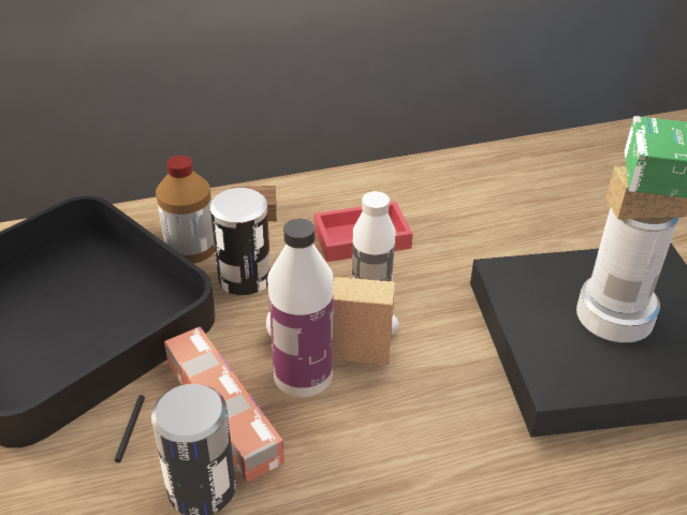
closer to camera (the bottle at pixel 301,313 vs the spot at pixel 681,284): The bottle at pixel 301,313.
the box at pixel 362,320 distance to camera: 0.897 meters.
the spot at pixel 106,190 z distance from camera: 1.466 meters.
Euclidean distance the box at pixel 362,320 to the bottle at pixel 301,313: 0.099 meters.
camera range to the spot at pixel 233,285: 1.009 meters.
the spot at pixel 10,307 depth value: 0.998 meters.
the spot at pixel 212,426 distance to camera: 0.718 meters.
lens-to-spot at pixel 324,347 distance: 0.867 meters.
